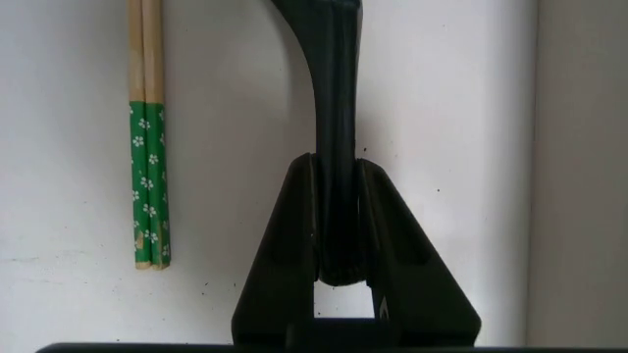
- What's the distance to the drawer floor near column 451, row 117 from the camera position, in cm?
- 16.7 centimeters
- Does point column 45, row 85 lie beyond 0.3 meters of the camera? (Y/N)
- N
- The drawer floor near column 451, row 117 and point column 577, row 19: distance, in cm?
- 6.3 centimeters
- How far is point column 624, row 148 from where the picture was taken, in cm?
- 11.9 centimeters
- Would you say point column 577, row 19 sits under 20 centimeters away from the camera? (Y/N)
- Y
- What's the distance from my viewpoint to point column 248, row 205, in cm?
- 15.6 centimeters
